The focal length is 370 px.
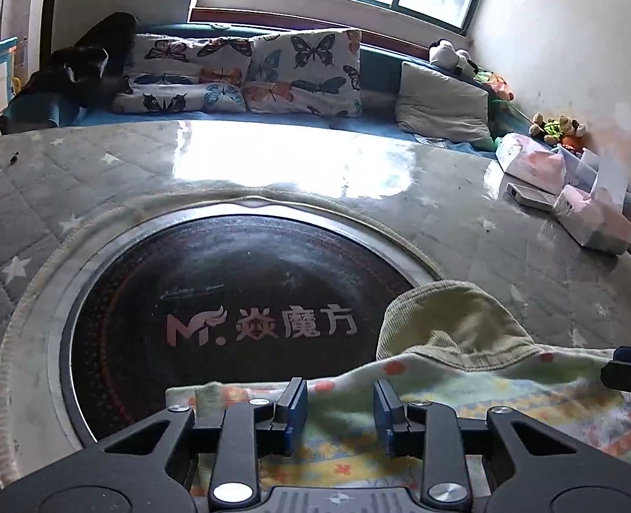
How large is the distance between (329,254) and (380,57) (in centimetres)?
189.2

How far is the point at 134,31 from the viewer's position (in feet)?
4.444

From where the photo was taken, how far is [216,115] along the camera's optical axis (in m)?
1.418

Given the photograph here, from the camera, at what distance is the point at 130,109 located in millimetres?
1329

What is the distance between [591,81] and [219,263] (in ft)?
7.620

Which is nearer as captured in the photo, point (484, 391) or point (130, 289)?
point (484, 391)

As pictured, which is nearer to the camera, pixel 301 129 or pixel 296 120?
pixel 301 129

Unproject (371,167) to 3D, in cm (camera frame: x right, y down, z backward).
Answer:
(6.4, -10.5, -41.9)

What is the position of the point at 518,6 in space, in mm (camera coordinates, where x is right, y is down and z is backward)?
(1413, -1906, -1924)

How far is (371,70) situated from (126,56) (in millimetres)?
1253

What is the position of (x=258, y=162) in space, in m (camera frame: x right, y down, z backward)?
(-0.059, -0.098, -0.371)

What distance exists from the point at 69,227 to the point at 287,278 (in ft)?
0.583

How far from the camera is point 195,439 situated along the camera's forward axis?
3.39 inches

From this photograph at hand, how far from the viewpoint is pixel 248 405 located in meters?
0.100

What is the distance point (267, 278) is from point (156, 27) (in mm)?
1847

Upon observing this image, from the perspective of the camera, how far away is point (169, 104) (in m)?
1.375

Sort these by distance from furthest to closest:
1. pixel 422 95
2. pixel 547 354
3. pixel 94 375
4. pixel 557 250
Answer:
pixel 422 95 → pixel 557 250 → pixel 547 354 → pixel 94 375

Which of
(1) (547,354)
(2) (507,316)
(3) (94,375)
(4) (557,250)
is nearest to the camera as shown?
(3) (94,375)

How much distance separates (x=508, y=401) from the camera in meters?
0.164

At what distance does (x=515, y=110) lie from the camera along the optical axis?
2.009 metres

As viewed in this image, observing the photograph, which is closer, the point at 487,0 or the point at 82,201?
the point at 82,201

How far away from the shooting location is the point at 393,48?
6.831ft

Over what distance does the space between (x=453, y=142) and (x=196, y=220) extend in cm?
182.1
